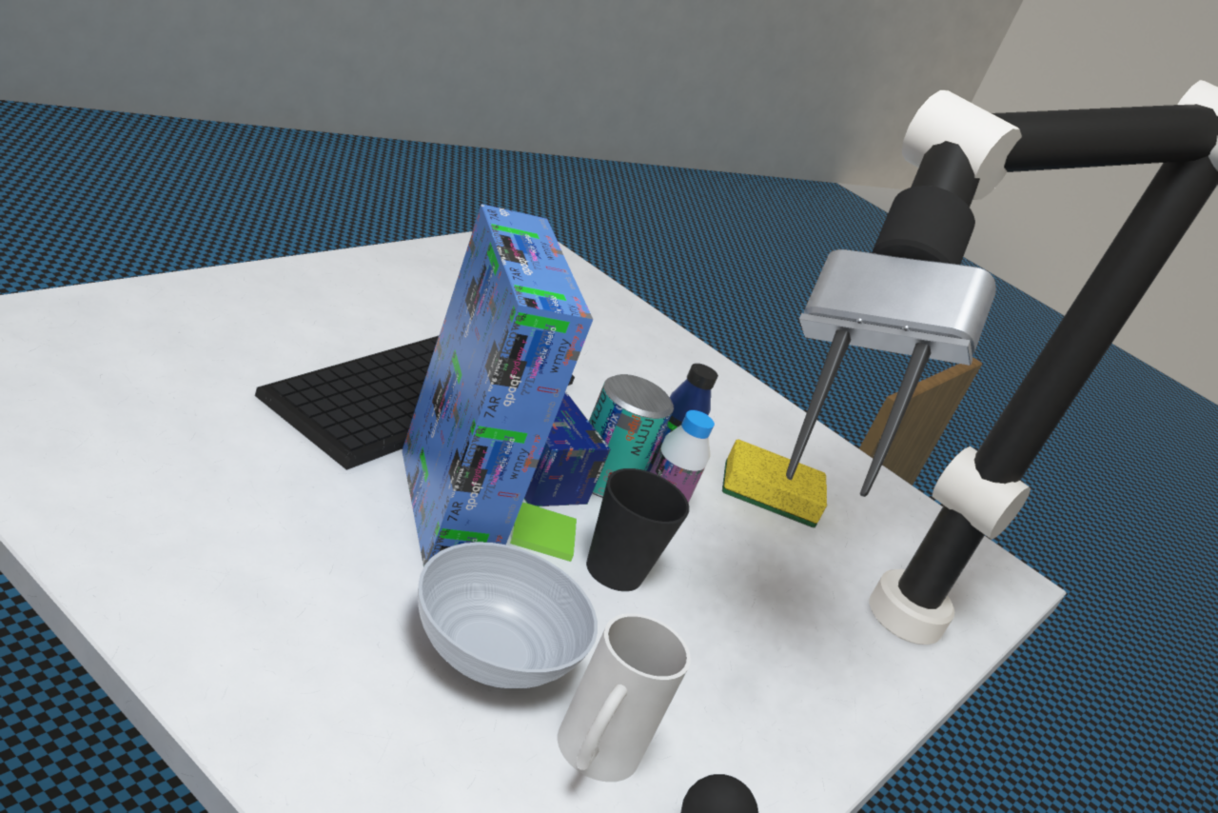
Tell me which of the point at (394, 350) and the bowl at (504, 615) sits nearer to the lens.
The bowl at (504, 615)
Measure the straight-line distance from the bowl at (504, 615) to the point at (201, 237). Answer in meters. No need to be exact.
2.53 meters
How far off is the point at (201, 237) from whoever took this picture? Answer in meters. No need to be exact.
3.28 meters
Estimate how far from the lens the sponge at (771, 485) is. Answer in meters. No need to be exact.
1.32 meters
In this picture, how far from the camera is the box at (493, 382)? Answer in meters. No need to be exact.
0.96 meters
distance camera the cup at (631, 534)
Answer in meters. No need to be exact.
1.09 meters
